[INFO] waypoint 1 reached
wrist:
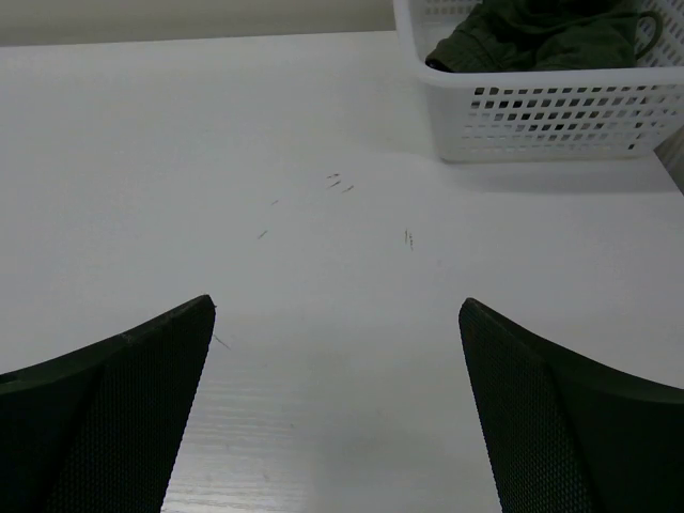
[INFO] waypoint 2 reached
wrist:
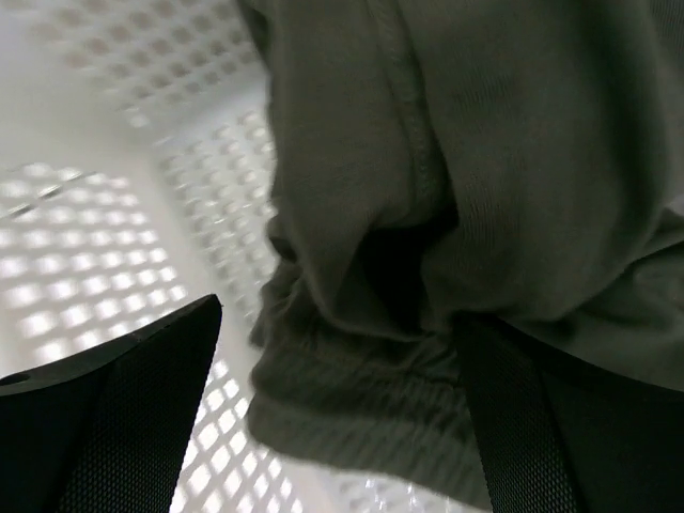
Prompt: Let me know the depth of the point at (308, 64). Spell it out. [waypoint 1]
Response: Twenty inches.

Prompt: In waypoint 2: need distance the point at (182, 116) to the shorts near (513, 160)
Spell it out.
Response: Eight inches.

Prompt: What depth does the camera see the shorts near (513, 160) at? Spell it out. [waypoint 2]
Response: Three inches.

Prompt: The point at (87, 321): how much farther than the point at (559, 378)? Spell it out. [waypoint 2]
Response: Six inches.

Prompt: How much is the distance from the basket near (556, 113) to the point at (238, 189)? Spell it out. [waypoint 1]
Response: Eleven inches.

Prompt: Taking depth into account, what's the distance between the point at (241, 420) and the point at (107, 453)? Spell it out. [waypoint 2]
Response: Six inches.

